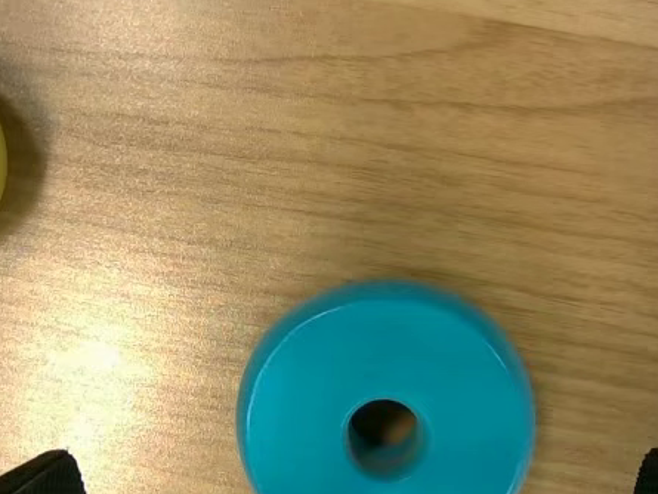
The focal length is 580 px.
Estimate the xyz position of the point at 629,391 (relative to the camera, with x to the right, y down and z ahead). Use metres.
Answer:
(0.069, 0.033, 0.127)

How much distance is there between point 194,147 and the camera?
0.444ft

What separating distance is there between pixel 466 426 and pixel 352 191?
5.7 cm

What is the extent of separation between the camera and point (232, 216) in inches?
5.31

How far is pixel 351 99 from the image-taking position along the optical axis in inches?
5.18

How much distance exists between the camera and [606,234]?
12.6cm

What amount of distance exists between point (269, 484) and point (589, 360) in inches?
2.99

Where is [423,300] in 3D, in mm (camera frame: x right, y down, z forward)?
(19, 11, 113)

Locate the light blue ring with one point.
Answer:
(320, 463)

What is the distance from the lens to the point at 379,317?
0.112 m

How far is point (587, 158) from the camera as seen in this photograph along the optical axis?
0.127 metres

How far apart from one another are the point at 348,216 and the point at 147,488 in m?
0.082

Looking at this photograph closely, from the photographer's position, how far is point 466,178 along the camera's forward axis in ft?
0.424

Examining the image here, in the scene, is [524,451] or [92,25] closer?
[524,451]

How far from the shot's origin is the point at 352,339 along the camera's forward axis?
113mm

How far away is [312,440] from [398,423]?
0.083ft

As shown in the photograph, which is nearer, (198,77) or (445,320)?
(445,320)
